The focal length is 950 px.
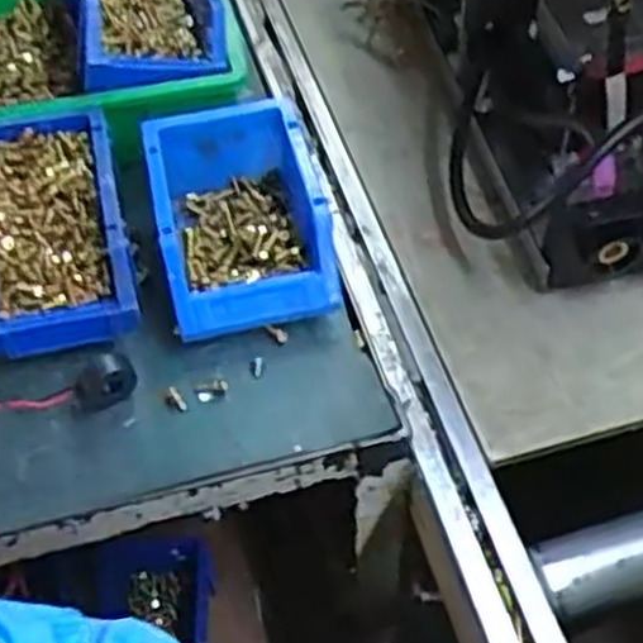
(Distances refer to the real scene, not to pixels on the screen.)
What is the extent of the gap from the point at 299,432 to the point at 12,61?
1.292ft

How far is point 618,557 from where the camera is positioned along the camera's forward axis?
1.893ft

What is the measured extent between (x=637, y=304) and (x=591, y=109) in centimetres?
14.0

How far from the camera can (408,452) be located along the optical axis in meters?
0.593

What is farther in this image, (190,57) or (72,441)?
(190,57)

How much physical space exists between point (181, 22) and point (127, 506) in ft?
1.256

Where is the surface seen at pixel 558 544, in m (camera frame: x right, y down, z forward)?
(0.145, 0.136, 0.582)

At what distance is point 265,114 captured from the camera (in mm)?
668

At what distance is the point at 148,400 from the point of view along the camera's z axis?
59.7cm

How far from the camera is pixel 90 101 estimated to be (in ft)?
2.223

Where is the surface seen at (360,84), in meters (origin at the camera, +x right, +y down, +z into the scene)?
(0.034, -0.207, 0.825)

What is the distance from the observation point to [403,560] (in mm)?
852

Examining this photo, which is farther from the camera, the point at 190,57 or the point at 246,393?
the point at 190,57

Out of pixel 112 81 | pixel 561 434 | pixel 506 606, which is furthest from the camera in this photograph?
pixel 112 81

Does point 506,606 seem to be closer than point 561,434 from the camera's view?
Yes

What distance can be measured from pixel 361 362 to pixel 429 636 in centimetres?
35.1

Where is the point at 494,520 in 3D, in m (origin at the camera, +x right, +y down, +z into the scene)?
(0.104, 0.120, 0.574)

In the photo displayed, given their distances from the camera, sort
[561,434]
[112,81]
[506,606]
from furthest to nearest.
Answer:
[112,81]
[561,434]
[506,606]

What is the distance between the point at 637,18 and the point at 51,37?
440mm

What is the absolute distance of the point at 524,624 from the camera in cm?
54.2

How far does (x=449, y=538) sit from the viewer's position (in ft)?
1.867

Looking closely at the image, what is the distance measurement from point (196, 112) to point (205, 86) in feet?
0.103

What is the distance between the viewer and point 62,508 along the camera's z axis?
1.817 feet
